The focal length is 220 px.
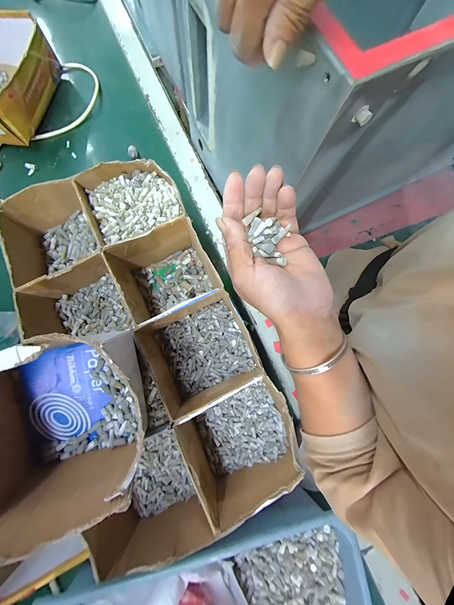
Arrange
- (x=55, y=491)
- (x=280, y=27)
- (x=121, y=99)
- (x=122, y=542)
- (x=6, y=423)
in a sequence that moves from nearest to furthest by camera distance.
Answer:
(x=280, y=27), (x=55, y=491), (x=6, y=423), (x=122, y=542), (x=121, y=99)

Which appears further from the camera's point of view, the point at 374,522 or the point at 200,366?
the point at 200,366

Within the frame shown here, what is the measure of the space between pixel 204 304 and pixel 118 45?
666 mm

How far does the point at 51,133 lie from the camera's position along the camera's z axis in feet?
1.47

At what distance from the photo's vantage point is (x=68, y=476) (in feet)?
0.72

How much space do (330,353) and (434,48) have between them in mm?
219

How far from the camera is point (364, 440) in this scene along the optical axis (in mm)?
209

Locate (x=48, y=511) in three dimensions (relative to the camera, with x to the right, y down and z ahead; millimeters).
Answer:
(-130, 151, 164)

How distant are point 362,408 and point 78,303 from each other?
0.42m

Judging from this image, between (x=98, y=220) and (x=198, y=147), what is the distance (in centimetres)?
26.4

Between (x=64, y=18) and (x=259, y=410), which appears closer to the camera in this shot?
(x=259, y=410)

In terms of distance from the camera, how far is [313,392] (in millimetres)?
204

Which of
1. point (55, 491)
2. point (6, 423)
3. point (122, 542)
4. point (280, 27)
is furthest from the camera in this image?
point (122, 542)

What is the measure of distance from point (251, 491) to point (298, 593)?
4.82 inches

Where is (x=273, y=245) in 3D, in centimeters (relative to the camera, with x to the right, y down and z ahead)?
(4.0, -5.1, 19.1)

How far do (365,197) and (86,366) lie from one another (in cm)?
54.9

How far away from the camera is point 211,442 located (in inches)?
14.55

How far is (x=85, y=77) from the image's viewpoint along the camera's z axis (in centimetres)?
47.2

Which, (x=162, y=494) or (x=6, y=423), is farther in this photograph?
(x=162, y=494)

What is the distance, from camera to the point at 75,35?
1.610ft

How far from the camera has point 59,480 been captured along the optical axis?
21.2 cm

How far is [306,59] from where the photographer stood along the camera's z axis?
5.78 inches

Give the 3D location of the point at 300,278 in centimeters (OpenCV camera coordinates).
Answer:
(5.8, -2.0, 17.8)
